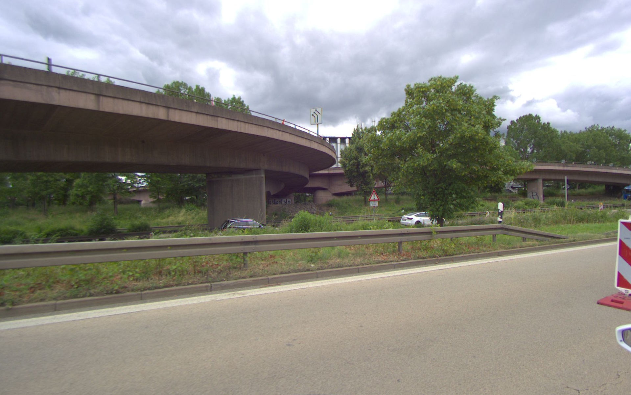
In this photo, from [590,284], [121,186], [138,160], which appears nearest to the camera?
[590,284]

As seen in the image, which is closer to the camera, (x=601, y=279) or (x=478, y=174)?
(x=601, y=279)

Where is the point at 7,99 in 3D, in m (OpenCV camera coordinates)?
(-11.58, -3.58, 12.05)

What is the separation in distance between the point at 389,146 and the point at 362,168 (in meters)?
36.0

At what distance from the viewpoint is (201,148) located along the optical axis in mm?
22753

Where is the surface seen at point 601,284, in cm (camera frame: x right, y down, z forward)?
(515, 148, 587)

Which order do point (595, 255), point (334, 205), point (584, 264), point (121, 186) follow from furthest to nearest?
point (334, 205)
point (121, 186)
point (595, 255)
point (584, 264)

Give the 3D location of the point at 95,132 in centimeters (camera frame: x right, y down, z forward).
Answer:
(-1172, -342, 1708)

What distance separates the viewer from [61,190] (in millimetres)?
48238

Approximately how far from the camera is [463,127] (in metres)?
13.5

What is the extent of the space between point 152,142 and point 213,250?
16.6m

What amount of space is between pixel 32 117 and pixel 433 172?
1860 cm

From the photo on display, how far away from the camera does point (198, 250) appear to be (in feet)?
18.4

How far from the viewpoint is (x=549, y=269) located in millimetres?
7211

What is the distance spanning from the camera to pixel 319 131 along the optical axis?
121 feet

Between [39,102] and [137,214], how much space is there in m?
32.4

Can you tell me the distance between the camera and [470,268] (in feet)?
23.2

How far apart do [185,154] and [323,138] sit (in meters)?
15.5

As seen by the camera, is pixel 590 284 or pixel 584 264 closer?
pixel 590 284

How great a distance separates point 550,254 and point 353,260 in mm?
6075

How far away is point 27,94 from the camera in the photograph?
1191 cm

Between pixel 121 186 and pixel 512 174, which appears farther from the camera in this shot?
pixel 121 186

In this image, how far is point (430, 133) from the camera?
47.1ft
